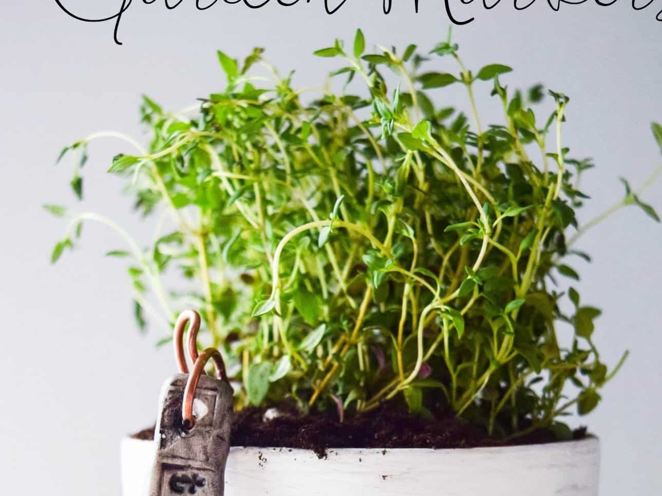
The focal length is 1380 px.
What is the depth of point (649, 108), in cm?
43.9
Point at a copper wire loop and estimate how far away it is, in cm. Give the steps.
Pixel: (195, 382)
Endpoints: (183, 424), (214, 348)
Size in the image = sqrt((214 - 183)^2 + (424 - 348)^2) = 82 px
Real size: about 1.7 cm
Distance = focal length * real size / size in the image = 1380 * 1.7 / 82 = 28.6 cm
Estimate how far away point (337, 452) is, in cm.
28.9
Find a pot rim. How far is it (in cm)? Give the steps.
Pixel: (414, 451)
Endpoints: (123, 441), (598, 444)
Size in the image = sqrt((598 - 123)^2 + (444 - 441)^2) = 475 px
Real size: about 10.4 cm
Distance = focal length * real size / size in the image = 1380 * 10.4 / 475 = 30.2 cm
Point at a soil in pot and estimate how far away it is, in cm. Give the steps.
Pixel: (368, 432)
Endpoints: (140, 432), (582, 435)
Size in the image = sqrt((582 - 140)^2 + (435 - 432)^2) = 442 px
Real size: about 9.7 cm
Distance = focal length * real size / size in the image = 1380 * 9.7 / 442 = 30.3 cm
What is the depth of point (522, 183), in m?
0.316
